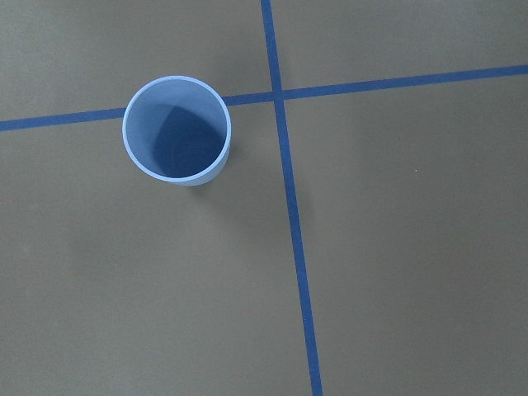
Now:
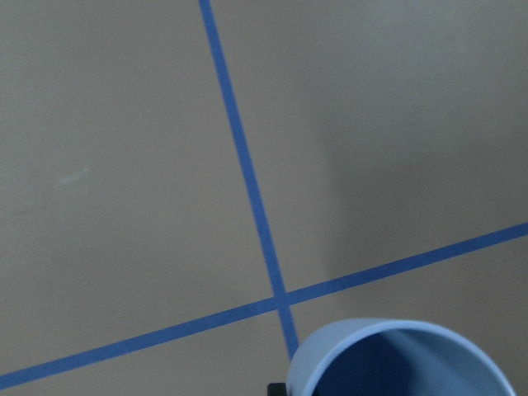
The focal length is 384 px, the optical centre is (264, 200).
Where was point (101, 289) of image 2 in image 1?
[141, 64]
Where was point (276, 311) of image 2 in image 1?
[272, 102]
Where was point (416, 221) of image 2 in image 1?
[393, 53]
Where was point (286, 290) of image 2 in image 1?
[283, 89]
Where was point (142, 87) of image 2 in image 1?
out of view
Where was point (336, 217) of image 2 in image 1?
[330, 39]
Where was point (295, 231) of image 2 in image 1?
[297, 45]
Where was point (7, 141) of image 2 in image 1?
out of view
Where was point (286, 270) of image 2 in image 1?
[285, 73]
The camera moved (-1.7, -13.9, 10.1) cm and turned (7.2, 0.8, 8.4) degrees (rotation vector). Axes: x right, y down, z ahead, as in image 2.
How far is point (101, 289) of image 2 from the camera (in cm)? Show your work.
Same point in image 1: (141, 64)
Lens distortion: small
With the camera's turn undone = (141, 64) rotated by (-7.2, -0.8, -8.4) degrees = (125, 135)
Disparity in y = 135 - 289 = -154 px
Pixels from centre = 135 - 200 = -65 px
Depth = (focal length × move down - pixels from centre × move ahead) / disparity = (384 × (-13.9) - (-65) × 10.1) / (-154) = (-5337.6 - (-656.5)) / (-154) = -4681.1 / (-154) = 30.4 cm
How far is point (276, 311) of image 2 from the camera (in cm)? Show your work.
Same point in image 1: (272, 102)
Lens distortion: small
With the camera's turn undone = (272, 102) rotated by (-7.2, -0.8, -8.4) degrees = (256, 152)
Disparity in y = 152 - 311 = -159 px
Pixels from centre = 152 - 200 = -48 px
Depth = (focal length × move down - pixels from centre × move ahead) / disparity = (384 × (-13.9) - (-48) × 10.1) / (-159) = (-5337.6 - (-484.8)) / (-159) = -4852.8 / (-159) = 30.5 cm
